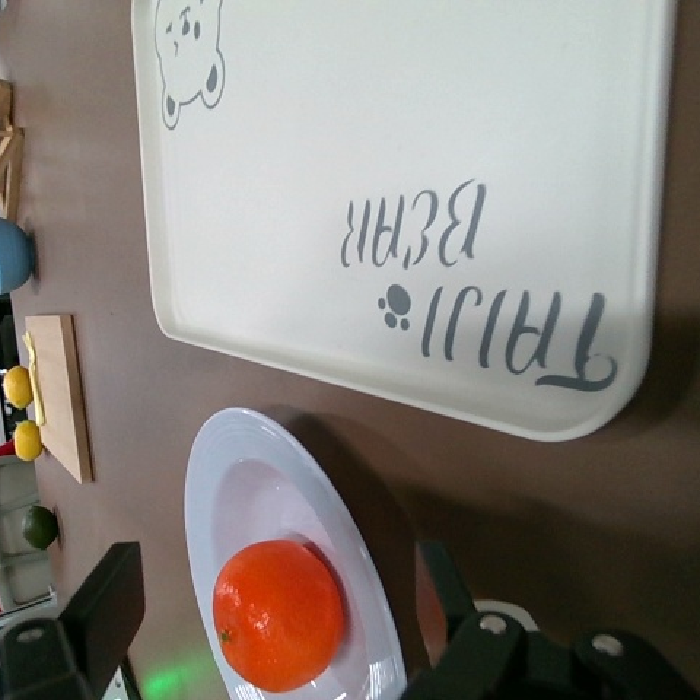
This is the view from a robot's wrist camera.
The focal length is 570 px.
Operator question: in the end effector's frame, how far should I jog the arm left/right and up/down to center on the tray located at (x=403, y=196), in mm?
right by 47 millimeters, up by 115 millimeters
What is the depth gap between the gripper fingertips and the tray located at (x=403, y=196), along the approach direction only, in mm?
80 millimeters
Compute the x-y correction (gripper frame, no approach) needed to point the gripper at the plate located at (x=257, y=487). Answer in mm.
left by 24 millimeters, down by 44 millimeters
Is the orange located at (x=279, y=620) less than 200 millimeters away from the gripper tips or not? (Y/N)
Y
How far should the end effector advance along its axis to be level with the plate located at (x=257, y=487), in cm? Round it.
18 centimeters
